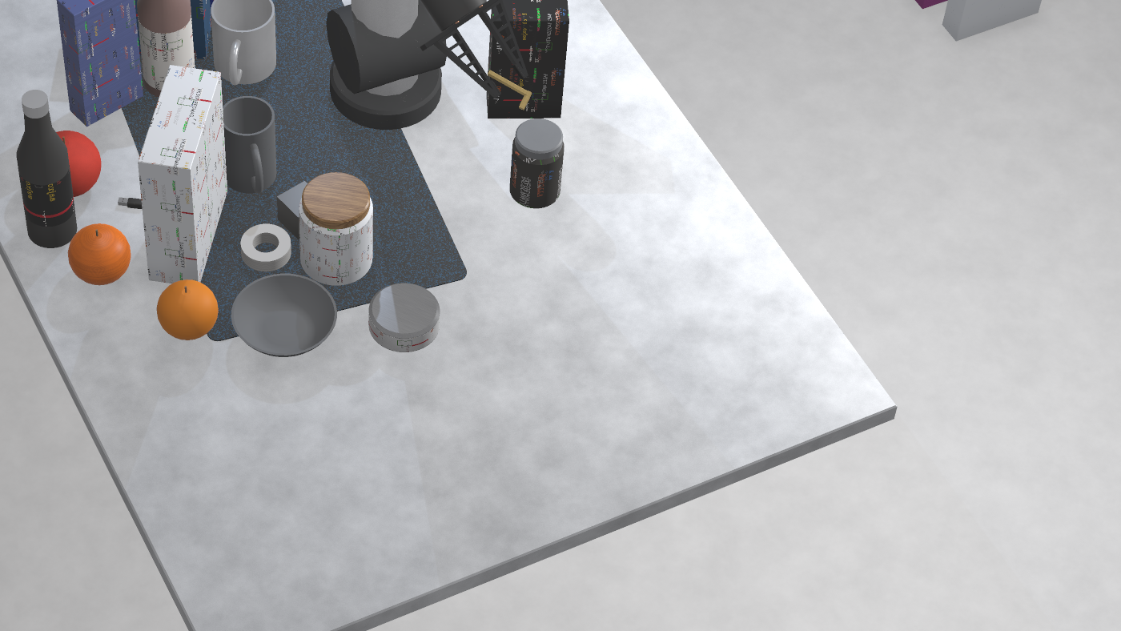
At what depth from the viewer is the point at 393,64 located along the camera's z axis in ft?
10.78

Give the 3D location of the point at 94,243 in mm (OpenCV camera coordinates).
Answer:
(-553, -85, 3123)

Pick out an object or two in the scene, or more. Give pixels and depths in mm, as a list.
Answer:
- box (539,57): 3301 mm
- bowl (283,315): 3151 mm

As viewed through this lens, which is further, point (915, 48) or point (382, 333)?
point (915, 48)

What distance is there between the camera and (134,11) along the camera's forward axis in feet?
10.66

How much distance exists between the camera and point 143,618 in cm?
393.6

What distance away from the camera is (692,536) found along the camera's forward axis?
13.421 ft

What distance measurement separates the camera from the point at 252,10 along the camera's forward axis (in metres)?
3.40

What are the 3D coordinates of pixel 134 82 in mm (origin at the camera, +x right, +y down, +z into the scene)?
(-542, -295, 3337)

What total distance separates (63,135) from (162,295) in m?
0.27

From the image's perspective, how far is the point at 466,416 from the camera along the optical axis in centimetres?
307.9

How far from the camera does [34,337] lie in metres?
4.26

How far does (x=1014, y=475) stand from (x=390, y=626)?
1.03m

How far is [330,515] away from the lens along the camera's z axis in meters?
2.98

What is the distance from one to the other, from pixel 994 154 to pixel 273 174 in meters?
1.77

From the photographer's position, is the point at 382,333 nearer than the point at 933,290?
Yes

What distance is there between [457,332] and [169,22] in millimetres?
539
